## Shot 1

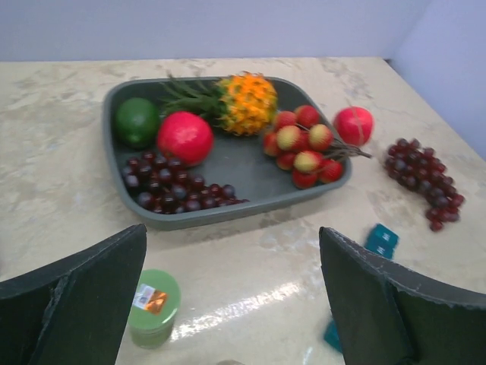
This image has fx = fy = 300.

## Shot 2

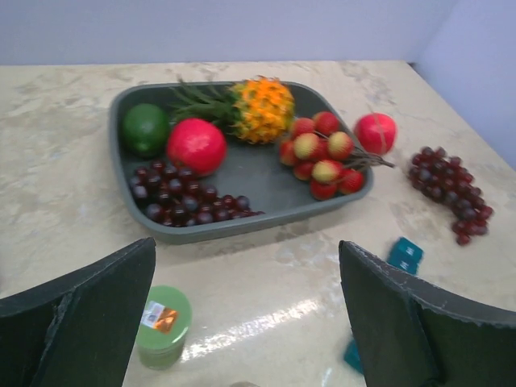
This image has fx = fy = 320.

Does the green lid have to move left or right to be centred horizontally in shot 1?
Right

